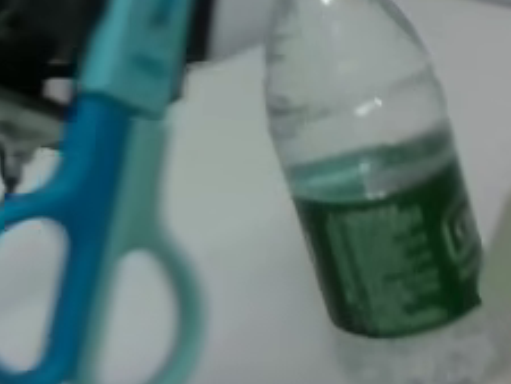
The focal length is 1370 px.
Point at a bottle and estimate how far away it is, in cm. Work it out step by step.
Position in the image: (355, 96)
Opposite edges: (285, 173), (448, 124)
Span in the image = √((448 - 285)² + (173 - 124)²) = 170 px
Actual span ≈ 5.7 cm
Distance = focal length · actual span / span in the image = 1370 · 5.7 / 170 = 45.9 cm
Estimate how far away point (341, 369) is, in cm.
52.3
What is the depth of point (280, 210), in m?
0.673
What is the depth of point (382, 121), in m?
0.458
